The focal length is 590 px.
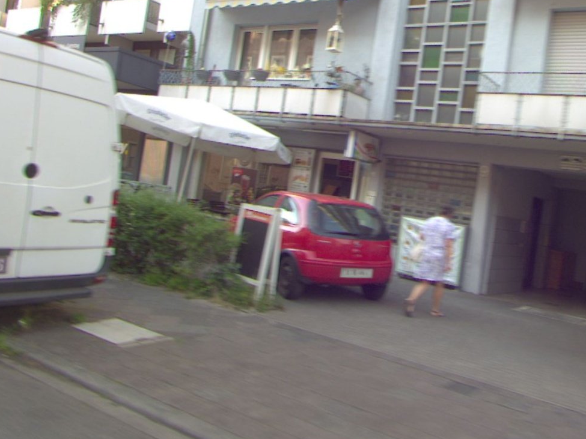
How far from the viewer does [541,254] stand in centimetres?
1353

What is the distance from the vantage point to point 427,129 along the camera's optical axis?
33.0ft

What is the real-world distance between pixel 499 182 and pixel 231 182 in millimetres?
6926

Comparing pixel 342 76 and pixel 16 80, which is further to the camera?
pixel 342 76

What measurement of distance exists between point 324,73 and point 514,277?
5.84 metres

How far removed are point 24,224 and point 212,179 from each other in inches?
442

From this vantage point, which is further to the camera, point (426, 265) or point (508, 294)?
point (508, 294)

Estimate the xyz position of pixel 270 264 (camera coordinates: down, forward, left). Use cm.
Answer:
(54, 755, 26)

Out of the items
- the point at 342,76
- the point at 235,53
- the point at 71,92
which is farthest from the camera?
the point at 235,53

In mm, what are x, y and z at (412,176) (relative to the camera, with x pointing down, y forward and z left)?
(-896, 12616, -2578)

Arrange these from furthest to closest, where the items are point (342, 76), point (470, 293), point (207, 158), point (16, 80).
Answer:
point (207, 158) → point (342, 76) → point (470, 293) → point (16, 80)

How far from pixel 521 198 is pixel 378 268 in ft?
16.4

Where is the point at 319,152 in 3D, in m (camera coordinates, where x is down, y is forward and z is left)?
(-1.46, 13.41, -0.61)

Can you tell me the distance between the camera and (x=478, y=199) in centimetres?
1062

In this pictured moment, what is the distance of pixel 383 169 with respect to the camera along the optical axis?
12130 mm

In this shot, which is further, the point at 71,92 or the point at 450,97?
the point at 450,97

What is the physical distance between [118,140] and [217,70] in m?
9.25

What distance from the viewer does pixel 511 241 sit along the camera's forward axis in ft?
38.1

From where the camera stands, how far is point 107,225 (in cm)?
629

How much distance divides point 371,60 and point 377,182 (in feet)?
8.03

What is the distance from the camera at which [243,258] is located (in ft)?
25.5

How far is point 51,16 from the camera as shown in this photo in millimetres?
29915

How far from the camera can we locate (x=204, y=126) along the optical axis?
10729 mm
